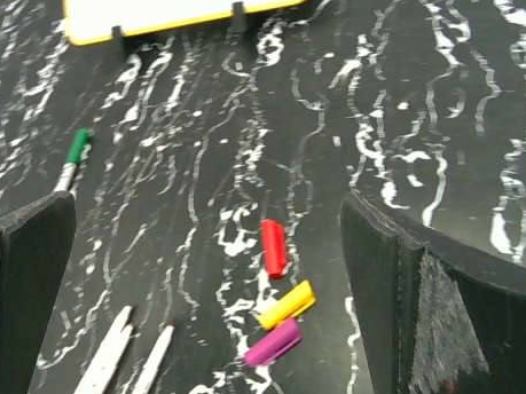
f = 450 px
**Question:** In the camera image, is it false that the yellow cap @ 287,305 isn't on the green cap @ 72,157's left?
**Answer:** No.

**Question:** When a scanner sweeps this picture from top to bottom, does it reach the green cap @ 72,157 earlier than the yellow cap @ 287,305?
**Answer:** Yes.

**Question:** Towing the purple cap @ 272,341 and the green cap @ 72,157 away from the lens together, is the green cap @ 72,157 the trailing one?
**Answer:** No.

**Question:** After a quarter turn counterclockwise, is the green cap @ 72,157 below or above the yellow cap @ 287,305?
**Answer:** Below.

**Question:** With scissors working up from the picture's bottom, which of the yellow cap @ 287,305 or the green cap @ 72,157 do they reach first?
**Answer:** The yellow cap.

**Question:** To crop the short red plastic cap @ 273,247 out of the photo while keeping the purple cap @ 272,341, which edge should you trim from: bottom or top?
**Answer:** Top.

